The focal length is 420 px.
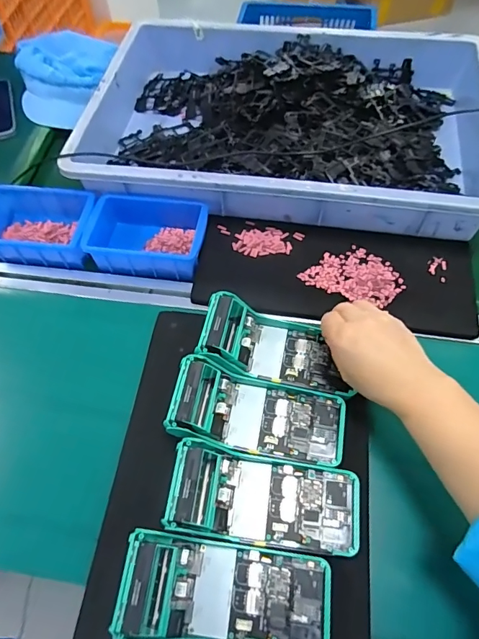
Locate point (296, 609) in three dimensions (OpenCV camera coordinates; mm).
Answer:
(48, 243, 348)

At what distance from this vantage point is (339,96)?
0.62m

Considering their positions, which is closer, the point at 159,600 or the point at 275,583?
the point at 159,600

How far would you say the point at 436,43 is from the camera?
64.6 cm

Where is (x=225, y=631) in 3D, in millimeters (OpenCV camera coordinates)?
(-11, 258, 342)

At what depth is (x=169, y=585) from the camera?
0.33 metres

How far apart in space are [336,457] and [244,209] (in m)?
0.34

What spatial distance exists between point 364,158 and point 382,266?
14.6cm

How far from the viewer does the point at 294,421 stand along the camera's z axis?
0.43 meters

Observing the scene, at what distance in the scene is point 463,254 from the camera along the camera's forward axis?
547mm

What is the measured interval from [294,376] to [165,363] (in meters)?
0.14

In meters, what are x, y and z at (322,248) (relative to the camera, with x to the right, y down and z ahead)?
(0.108, -0.092, 0.556)

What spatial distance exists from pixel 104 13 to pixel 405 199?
1392mm

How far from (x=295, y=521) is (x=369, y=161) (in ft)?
1.48

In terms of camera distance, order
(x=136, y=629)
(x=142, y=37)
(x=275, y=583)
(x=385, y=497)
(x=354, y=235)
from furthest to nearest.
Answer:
(x=142, y=37) → (x=354, y=235) → (x=385, y=497) → (x=275, y=583) → (x=136, y=629)

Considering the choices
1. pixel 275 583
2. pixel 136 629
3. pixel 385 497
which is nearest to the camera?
pixel 136 629

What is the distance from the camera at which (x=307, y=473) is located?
15.88 inches

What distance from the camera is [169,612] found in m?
0.32

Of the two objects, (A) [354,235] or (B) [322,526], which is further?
(A) [354,235]

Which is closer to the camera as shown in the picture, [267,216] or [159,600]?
[159,600]

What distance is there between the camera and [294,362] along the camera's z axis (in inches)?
18.26

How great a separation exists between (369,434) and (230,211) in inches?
13.22

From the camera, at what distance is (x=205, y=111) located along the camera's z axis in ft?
2.23
